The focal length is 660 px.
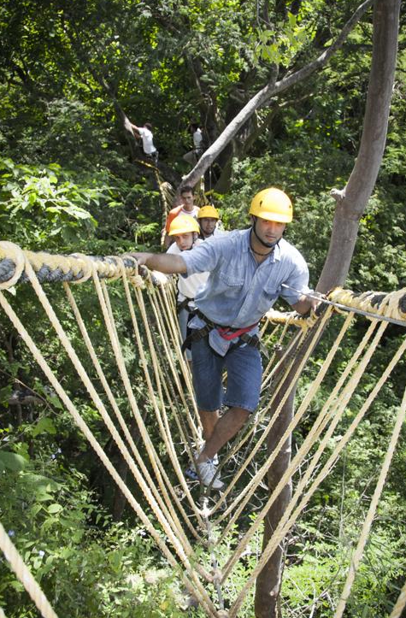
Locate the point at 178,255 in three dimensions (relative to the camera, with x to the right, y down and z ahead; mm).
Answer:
(-82, -179, 2198)

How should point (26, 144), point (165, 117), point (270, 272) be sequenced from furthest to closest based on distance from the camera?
point (165, 117)
point (26, 144)
point (270, 272)

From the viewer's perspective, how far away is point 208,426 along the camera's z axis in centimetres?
289

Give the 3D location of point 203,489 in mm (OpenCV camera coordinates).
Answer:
(1, 854, 3158)

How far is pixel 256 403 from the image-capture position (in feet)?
8.69

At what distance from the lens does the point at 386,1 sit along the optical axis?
2.57m

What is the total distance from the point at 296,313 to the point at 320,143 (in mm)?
5315

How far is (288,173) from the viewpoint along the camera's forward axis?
275 inches

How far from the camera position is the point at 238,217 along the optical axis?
678 centimetres

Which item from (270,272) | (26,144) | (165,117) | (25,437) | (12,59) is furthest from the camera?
(165,117)

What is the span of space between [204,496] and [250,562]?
1608 mm

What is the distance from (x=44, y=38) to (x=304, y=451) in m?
6.80

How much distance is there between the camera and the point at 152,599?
6.43 feet

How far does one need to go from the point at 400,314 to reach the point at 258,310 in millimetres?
1120

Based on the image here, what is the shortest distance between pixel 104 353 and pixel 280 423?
2.24 meters

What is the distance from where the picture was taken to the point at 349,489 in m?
5.03

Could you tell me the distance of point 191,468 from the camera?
3197 mm

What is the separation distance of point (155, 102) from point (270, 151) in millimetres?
2136

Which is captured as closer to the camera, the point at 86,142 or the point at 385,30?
the point at 385,30

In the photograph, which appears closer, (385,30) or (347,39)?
(385,30)

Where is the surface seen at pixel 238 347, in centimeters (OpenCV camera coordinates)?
(14, 15, 266)

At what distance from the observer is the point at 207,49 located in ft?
20.9

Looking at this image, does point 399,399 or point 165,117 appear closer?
point 399,399
